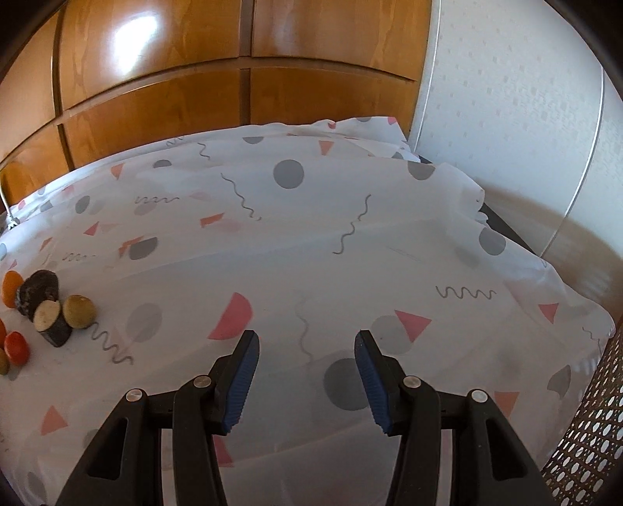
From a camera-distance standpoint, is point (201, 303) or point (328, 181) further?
point (328, 181)

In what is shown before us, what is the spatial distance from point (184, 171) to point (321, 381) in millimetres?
279

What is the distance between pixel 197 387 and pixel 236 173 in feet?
0.73

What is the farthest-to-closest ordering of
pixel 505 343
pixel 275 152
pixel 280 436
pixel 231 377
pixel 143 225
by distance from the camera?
pixel 275 152, pixel 143 225, pixel 505 343, pixel 280 436, pixel 231 377

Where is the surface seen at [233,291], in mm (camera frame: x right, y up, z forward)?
(-49, -13, 157)

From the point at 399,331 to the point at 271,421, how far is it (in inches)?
3.76

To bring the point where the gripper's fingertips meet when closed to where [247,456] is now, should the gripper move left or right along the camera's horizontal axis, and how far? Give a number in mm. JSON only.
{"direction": "left", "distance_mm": 29}

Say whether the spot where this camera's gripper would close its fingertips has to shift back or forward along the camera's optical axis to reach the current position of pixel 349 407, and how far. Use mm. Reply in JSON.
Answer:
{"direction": "back", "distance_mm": 20}

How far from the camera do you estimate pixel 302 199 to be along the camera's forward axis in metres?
0.23

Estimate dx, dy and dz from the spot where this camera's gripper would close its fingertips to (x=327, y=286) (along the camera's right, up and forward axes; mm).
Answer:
(14, 26, 36)

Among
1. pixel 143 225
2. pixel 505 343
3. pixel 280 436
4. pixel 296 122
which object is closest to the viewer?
pixel 280 436

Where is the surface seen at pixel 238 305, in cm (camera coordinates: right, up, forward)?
(-4.4, -2.2, 15.0)

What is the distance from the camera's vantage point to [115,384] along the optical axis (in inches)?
3.86

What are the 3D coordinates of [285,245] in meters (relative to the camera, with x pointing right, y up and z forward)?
(-0.017, 0.021, 0.191)

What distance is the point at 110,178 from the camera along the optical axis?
239mm

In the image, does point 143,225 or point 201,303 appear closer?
point 201,303

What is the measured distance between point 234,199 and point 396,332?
0.20 m

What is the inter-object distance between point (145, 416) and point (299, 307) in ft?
0.37

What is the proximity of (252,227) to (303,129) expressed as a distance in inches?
10.81

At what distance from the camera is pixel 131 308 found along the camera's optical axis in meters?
0.14

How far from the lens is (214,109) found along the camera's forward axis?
337mm

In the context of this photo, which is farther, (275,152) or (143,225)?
(275,152)

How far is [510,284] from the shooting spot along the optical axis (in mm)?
176

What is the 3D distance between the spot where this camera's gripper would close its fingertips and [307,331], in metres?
0.01

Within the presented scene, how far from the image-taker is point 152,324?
133 mm

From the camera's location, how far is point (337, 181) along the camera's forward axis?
0.22 meters

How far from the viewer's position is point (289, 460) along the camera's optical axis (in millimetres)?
87
